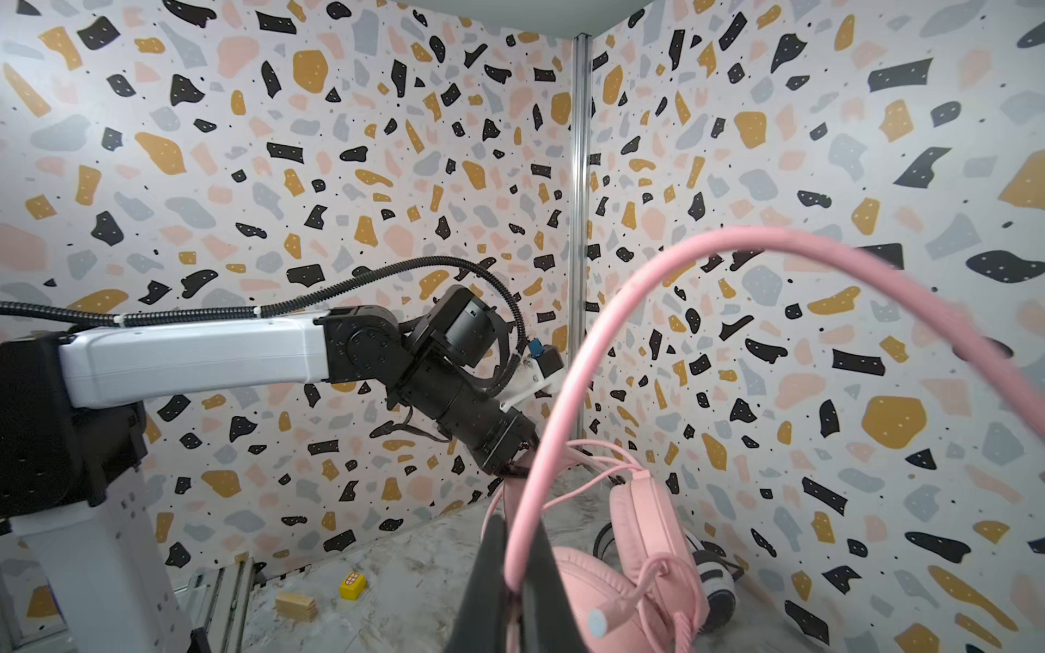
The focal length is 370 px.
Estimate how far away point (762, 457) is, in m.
0.586
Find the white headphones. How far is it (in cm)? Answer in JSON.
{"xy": [714, 583], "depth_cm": 51.3}
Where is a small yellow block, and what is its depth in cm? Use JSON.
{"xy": [352, 585], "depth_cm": 59.7}
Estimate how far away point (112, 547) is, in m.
0.305
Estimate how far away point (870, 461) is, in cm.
47.1
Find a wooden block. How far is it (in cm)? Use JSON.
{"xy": [295, 607], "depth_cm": 56.1}
